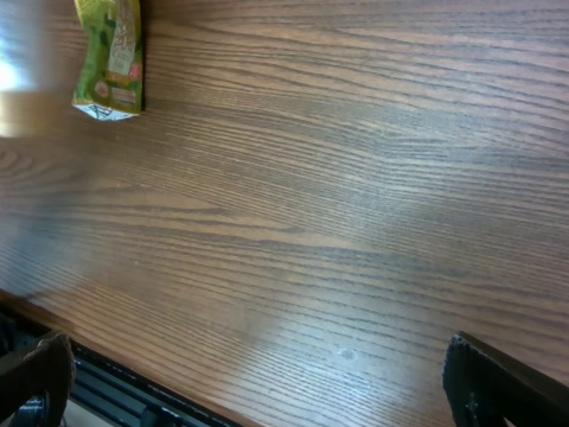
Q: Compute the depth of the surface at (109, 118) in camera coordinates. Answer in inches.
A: 14.1in
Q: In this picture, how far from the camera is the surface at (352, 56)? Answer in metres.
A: 0.303m
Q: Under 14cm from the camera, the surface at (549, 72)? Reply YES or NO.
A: NO
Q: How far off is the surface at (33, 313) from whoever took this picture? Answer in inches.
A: 18.4in
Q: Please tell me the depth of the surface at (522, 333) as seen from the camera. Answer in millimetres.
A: 282mm
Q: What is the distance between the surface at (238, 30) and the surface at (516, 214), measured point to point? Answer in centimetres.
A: 26.3cm
